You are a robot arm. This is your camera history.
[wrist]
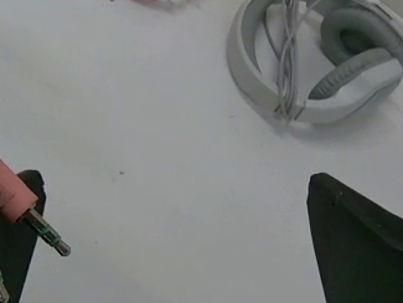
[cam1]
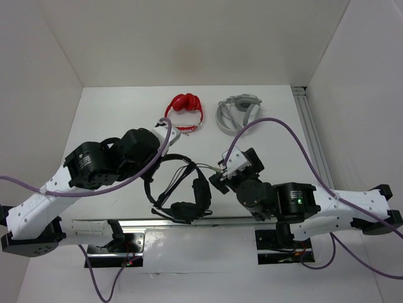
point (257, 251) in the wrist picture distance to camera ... 504 millimeters
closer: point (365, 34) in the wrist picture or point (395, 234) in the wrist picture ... Point (395, 234) in the wrist picture
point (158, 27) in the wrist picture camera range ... 560 millimeters
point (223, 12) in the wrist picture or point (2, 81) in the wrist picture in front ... Point (2, 81) in the wrist picture
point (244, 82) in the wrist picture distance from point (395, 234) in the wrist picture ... 472 millimeters
